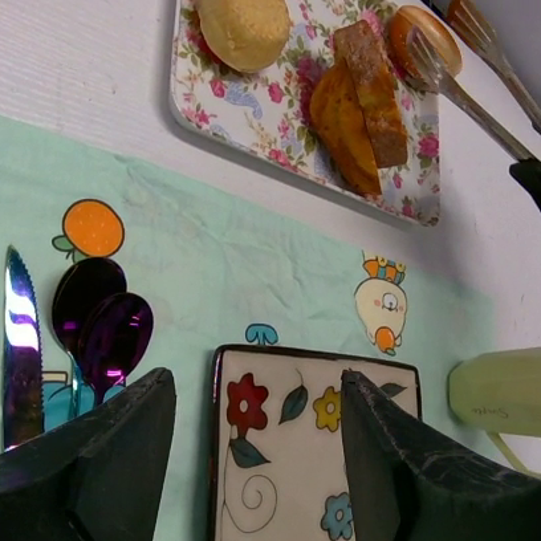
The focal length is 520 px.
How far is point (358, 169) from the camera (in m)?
0.41
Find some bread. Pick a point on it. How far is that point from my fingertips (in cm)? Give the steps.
Where the fingertips would meet: pixel (256, 381), depth ≈ 14.9 cm
Bread: pixel (360, 49), depth ≈ 37.1 cm
Forward = object depth - fingertip depth = 37.1 - 14.9 = 22.2 cm
Right of the fingertips ≈ 6.6 cm
Down from the fingertips ≈ -21.3 cm
Total distance = sqrt(forward^2 + right^2 + down^2) = sqrt(22.2^2 + 6.6^2 + (-21.3)^2) = 31.5 cm
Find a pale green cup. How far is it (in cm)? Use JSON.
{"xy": [537, 391], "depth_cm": 43.2}
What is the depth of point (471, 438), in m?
0.53
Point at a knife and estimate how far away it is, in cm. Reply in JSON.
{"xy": [21, 352], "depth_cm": 26.4}
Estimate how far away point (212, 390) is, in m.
0.32
